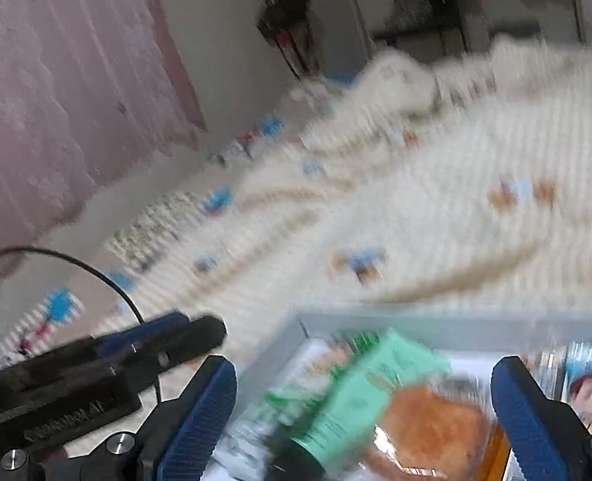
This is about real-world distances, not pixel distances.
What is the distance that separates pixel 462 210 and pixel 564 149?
0.15m

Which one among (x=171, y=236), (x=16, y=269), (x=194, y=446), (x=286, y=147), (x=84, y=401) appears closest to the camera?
(x=194, y=446)

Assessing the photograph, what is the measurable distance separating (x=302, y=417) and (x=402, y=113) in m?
0.70

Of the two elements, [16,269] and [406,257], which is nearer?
[406,257]

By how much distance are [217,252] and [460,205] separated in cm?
35.9

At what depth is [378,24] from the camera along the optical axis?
2.50m

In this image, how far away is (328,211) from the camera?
0.56 m

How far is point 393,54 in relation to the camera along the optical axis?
3.046ft

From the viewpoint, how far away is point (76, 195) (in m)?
1.39

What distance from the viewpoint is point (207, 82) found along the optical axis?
178.2 centimetres

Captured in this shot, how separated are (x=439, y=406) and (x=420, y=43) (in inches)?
94.87

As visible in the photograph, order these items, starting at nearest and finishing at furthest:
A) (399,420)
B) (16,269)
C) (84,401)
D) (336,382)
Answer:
1. (84,401)
2. (399,420)
3. (336,382)
4. (16,269)

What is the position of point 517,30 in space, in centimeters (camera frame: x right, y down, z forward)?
(124.6, -126.7, 191.4)

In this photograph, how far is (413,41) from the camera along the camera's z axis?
2152 millimetres

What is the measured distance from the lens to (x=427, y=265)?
0.35m

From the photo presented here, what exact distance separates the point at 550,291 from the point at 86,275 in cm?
107.3

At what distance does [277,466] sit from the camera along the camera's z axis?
199mm

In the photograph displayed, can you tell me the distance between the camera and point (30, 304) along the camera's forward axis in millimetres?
1270

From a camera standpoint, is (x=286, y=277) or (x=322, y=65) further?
(x=322, y=65)

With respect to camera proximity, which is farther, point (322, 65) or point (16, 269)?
point (322, 65)

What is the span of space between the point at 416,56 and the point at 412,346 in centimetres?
234.8

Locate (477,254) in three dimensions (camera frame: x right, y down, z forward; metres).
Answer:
(0.160, 0.012, 0.337)

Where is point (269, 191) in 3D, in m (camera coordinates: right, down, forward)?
(-0.049, -0.088, 0.729)
